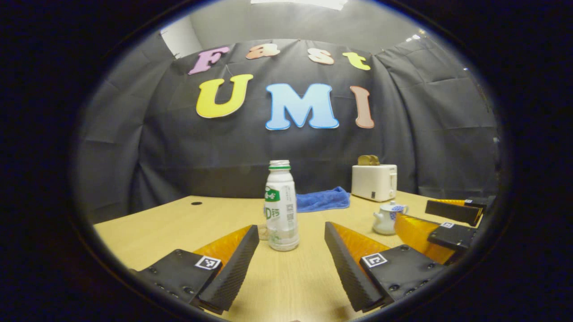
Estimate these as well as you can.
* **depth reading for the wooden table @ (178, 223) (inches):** 12.6
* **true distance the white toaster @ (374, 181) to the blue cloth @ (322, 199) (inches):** 9.7
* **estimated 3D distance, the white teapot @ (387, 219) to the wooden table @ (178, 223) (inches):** 23.1
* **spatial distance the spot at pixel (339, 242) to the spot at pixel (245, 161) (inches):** 25.8
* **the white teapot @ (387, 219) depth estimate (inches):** 9.8
